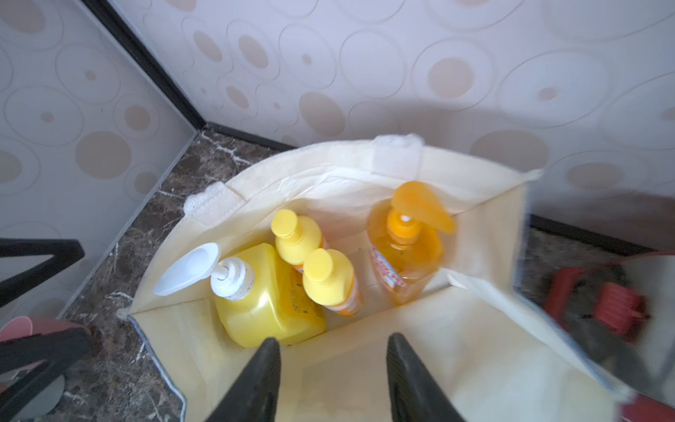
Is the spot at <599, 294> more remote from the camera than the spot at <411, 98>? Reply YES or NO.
NO
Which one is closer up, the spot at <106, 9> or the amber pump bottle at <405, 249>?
the amber pump bottle at <405, 249>
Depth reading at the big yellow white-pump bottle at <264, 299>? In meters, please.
0.235 metres
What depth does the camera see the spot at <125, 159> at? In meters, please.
0.595 metres
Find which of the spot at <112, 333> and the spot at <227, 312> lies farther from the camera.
the spot at <112, 333>
